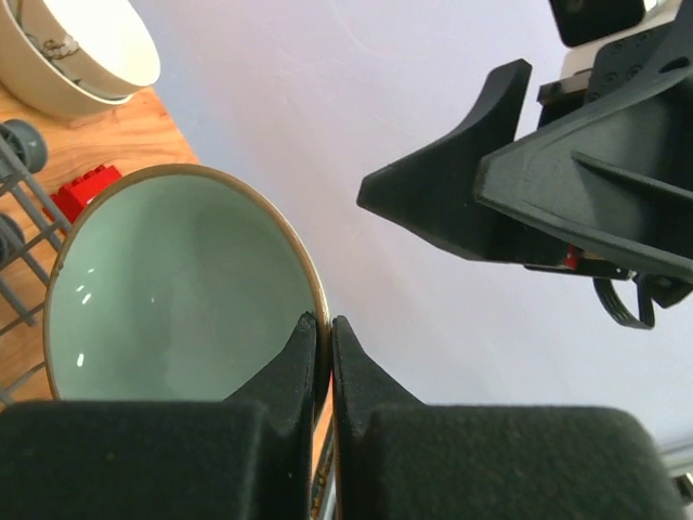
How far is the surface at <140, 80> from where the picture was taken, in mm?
363 mm
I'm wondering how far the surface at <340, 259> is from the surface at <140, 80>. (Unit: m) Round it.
0.36 m
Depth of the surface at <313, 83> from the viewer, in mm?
580 mm
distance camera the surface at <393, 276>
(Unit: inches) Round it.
26 in
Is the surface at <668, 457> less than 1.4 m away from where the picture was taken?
yep
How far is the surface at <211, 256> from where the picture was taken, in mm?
179 mm
